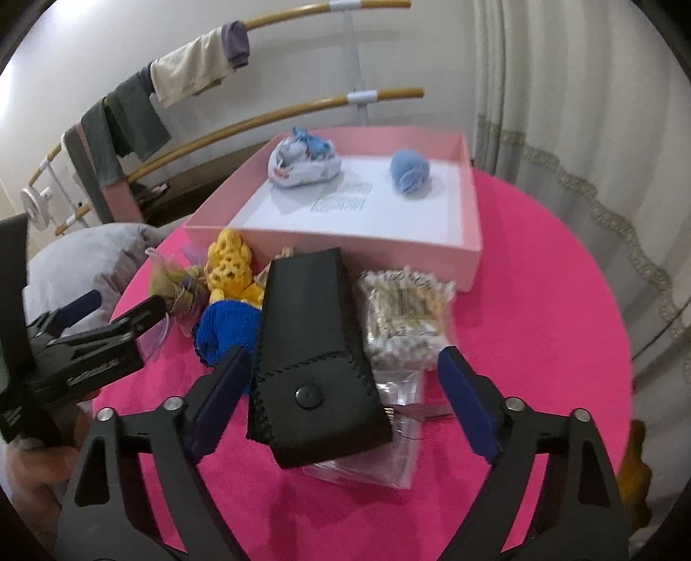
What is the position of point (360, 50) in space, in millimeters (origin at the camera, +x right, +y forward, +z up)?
(96, 1003, 1183)

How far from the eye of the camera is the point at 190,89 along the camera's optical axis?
0.774 m

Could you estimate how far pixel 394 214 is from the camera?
0.273 m

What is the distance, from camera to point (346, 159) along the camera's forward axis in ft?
1.217

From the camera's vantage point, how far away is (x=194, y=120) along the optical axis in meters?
1.135

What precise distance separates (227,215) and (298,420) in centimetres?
28.1

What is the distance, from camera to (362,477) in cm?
11.5

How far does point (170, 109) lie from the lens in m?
1.030

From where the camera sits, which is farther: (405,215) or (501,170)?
(501,170)

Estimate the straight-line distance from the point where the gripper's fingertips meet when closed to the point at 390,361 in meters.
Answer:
0.038

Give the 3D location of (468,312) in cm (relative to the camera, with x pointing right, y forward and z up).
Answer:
(9.7, 18.8, -2.6)

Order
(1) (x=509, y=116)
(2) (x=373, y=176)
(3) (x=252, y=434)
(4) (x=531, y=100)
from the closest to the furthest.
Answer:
(3) (x=252, y=434)
(2) (x=373, y=176)
(4) (x=531, y=100)
(1) (x=509, y=116)

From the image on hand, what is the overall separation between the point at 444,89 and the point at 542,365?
165.2 cm

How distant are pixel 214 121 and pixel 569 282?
5.319 ft

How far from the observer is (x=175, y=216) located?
1226mm

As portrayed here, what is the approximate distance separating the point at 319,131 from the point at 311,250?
25.0 cm

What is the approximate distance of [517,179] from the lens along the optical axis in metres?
1.075

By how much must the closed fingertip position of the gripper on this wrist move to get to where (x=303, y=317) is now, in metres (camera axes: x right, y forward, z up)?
(-0.023, 0.017, 0.015)

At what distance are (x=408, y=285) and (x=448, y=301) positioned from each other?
31 millimetres

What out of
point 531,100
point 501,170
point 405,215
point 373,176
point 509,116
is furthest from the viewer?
point 501,170

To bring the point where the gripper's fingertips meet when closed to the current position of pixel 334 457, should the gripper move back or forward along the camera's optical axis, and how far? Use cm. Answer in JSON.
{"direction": "back", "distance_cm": 3.3}

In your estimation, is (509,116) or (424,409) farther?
(509,116)

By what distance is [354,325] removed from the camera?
15.0 cm

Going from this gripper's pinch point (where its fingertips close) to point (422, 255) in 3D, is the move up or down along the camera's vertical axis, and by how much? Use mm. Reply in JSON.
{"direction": "up", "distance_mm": 53}

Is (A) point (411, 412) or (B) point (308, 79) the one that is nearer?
(A) point (411, 412)

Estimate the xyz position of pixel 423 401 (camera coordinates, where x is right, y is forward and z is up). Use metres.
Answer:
(0.048, 0.141, -0.073)

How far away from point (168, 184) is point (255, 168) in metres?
1.321
